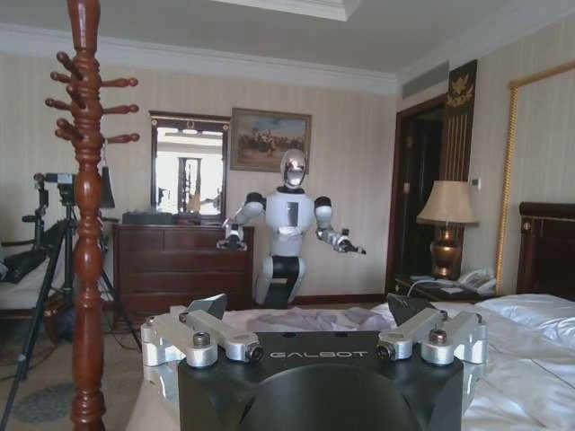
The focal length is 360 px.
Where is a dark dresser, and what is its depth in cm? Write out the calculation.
Location: (175, 270)
Endpoints: (114, 274), (251, 274)
Size in the image = 251 − 114 = 137 px
Physical size ≈ 114.3 cm
Depth = focal length × physical size / size in the image = 360 × 114.3 / 137 = 300.4 cm
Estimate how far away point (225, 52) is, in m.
3.390
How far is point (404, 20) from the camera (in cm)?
263.5
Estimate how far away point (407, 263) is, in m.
3.881
